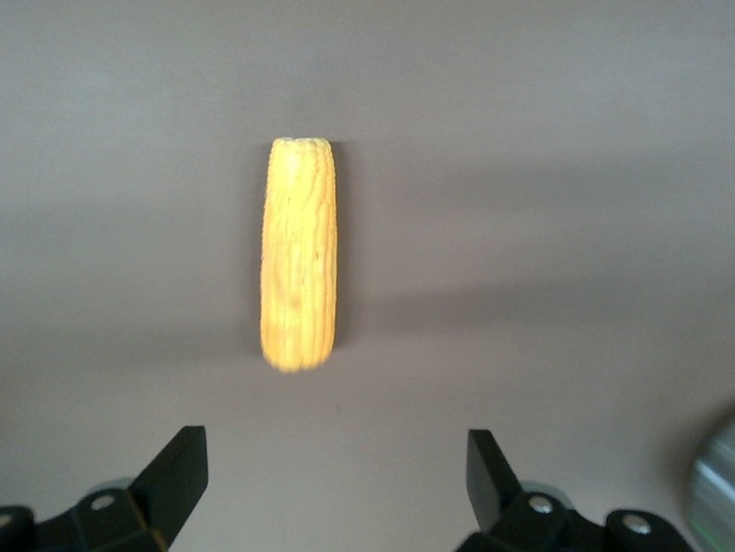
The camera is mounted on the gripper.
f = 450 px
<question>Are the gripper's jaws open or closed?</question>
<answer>They are open.</answer>
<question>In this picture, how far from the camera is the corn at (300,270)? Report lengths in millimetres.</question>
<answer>approx. 278 mm</answer>
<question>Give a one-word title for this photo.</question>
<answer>Corn</answer>
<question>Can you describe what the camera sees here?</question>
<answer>A yellow ear of corn lies on a plain grey surface, with soft shadows around it. Two black gripper fingers reach in from the bottom corners, and part of a rounded, shiny greyish object shows at the lower right edge.</answer>
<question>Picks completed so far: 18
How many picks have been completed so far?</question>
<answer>So far, 18 picks have been completed.</answer>
